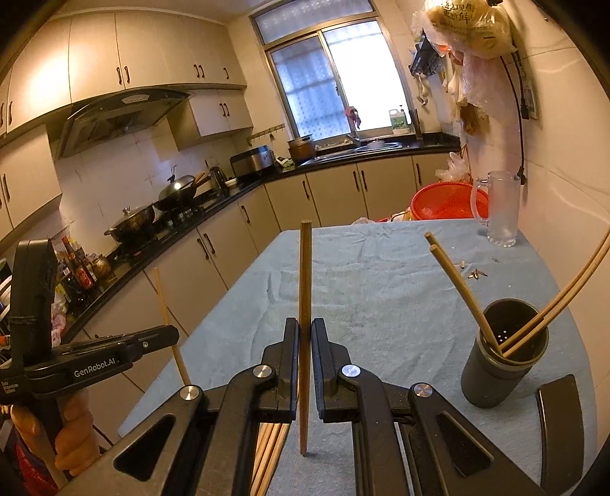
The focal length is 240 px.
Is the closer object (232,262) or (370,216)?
(232,262)

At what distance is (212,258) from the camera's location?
4.141 feet

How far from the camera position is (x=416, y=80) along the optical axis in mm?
1202

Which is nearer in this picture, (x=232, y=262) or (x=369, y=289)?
(x=369, y=289)

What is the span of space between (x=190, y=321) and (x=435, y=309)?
44.42 inches

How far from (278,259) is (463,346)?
46.6cm

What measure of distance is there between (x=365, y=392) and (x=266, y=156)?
72.95 inches

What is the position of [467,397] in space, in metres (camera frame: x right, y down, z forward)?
(0.190, 0.151, 0.182)

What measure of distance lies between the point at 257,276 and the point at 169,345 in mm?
383

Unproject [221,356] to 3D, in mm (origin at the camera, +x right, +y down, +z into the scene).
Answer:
(-134, 157, 362)

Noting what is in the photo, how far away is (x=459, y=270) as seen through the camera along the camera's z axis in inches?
14.26

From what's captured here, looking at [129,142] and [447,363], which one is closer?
[447,363]

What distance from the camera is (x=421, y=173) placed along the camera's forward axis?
1257mm

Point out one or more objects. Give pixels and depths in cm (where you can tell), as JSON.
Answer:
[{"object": "dark flat lid", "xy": [561, 424]}, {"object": "dark cylindrical holder", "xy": [503, 362]}, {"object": "red basket", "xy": [446, 200], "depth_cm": 84.9}, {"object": "glass mug", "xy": [500, 208]}]

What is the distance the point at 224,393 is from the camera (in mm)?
69

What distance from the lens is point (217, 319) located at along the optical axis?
0.455 meters

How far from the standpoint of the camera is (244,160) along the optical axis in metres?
1.648

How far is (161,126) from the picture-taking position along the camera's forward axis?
1374 millimetres
